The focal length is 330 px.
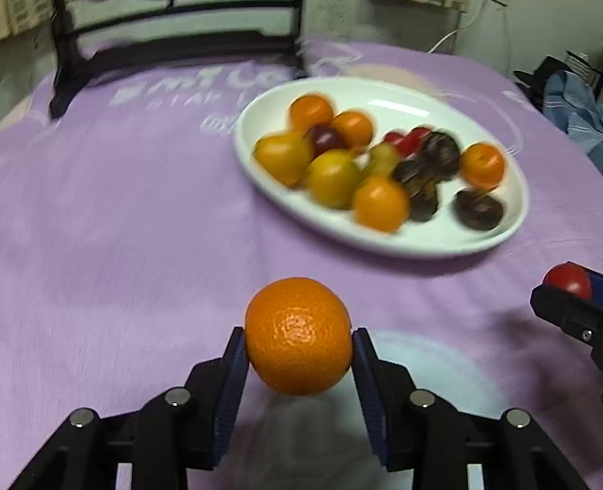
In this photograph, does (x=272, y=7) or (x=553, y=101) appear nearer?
(x=272, y=7)

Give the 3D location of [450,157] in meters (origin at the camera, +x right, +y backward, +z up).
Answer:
(0.124, -0.249, 0.074)

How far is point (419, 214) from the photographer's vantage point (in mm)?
221

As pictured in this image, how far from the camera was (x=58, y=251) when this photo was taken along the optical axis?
0.619 feet

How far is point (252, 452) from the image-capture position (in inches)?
5.16

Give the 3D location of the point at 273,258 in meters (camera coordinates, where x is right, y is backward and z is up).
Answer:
(-0.018, -0.204, -0.008)

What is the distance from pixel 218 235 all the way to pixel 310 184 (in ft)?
0.224

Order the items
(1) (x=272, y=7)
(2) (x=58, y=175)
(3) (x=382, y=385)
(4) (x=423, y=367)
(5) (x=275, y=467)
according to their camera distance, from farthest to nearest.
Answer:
1. (1) (x=272, y=7)
2. (2) (x=58, y=175)
3. (4) (x=423, y=367)
4. (5) (x=275, y=467)
5. (3) (x=382, y=385)

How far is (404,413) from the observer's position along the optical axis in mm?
74

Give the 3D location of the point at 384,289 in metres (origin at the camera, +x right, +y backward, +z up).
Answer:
(0.051, -0.196, -0.027)

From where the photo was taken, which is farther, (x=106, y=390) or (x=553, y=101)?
(x=553, y=101)

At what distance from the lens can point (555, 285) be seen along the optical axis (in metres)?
0.127

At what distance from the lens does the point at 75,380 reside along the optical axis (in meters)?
0.137

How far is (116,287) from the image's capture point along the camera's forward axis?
17.9 centimetres

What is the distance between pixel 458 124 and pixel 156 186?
0.304m

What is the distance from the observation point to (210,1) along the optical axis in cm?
33.3

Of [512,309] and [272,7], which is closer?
[512,309]

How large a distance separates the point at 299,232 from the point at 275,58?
345 mm

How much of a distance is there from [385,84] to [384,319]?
0.908 feet

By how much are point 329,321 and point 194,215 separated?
0.487 feet

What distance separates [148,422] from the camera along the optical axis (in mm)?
64

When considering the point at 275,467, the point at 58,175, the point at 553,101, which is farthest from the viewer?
the point at 553,101

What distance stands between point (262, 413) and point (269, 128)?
23.1 centimetres
